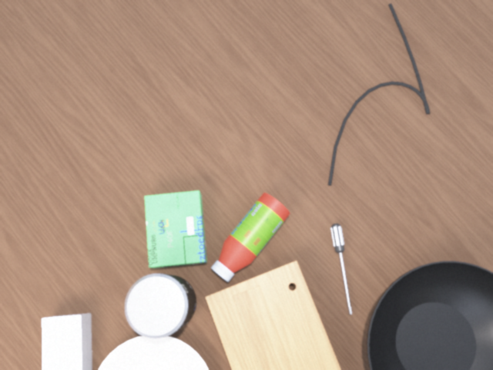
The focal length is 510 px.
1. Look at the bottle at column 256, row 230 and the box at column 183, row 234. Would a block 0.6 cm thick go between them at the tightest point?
yes
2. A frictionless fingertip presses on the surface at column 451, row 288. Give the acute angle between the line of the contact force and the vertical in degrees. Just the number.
37
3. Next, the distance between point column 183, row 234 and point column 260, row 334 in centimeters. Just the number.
16.4
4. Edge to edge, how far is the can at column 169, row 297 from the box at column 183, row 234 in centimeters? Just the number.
1.1
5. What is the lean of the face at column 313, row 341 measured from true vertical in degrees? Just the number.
90
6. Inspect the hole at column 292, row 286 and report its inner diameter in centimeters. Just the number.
1.0
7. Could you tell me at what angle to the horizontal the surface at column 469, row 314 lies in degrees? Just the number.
30
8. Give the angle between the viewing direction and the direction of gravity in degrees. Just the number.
11
